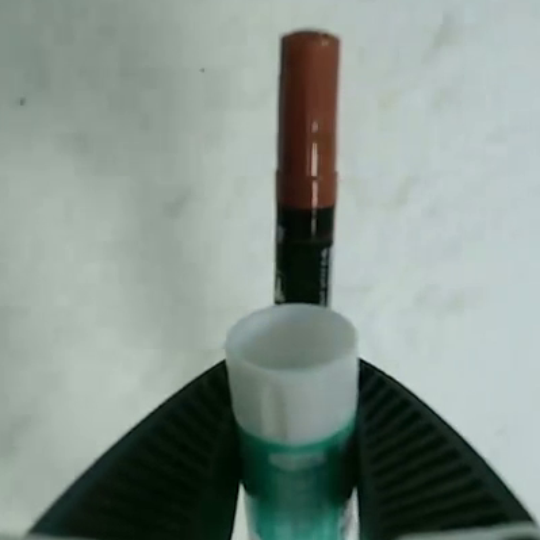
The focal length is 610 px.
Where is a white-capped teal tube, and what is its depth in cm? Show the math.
Location: (287, 500)
Edge pixels: (242, 456), (348, 456)
Apparent size = 348 - 242 = 106 px
Real size: about 1.9 cm
Distance from the camera = focal length * real size / apparent size = 610 * 1.9 / 106 = 10.9 cm
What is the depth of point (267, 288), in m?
0.21
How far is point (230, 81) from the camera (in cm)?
19.1
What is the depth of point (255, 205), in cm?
20.0
